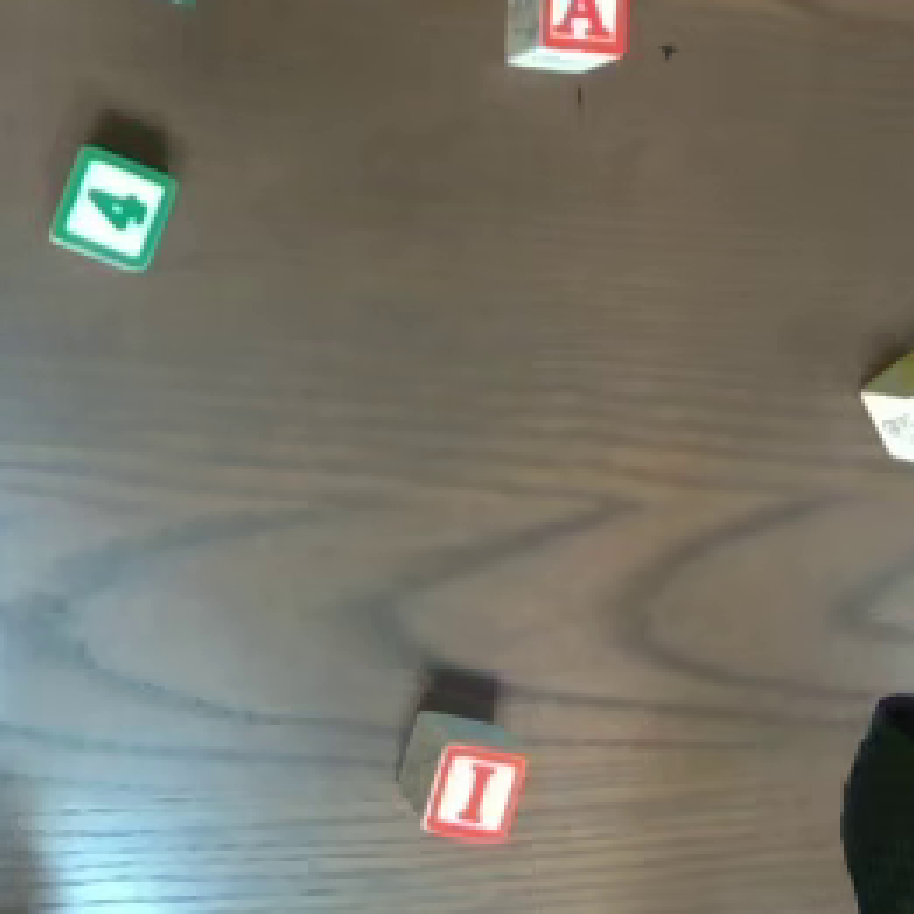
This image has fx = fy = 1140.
What's the actual width across the red-marked cube seen at 460,761?
a. 66 mm
b. 23 mm
c. 39 mm
c. 39 mm
how wide is the green block seen at 117,201, more than 19 mm?
a. Yes
b. No
a. Yes
Depth estimate for the red-marked cube seen at 460,761, please.
a. 371 mm
b. 203 mm
a. 371 mm
